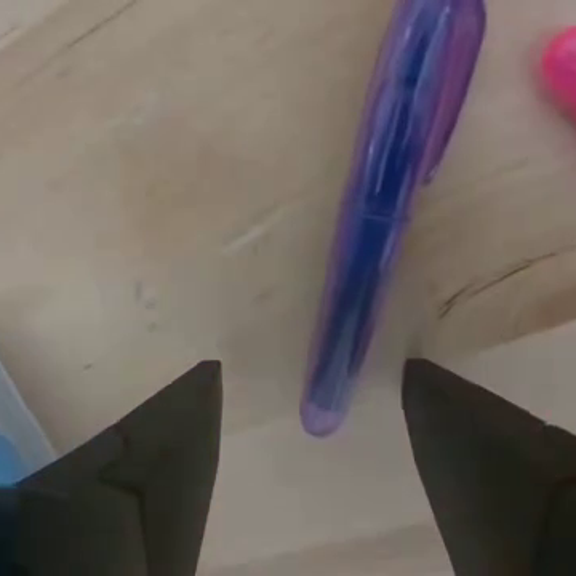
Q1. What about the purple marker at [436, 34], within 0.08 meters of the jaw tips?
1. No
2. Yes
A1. 2. Yes

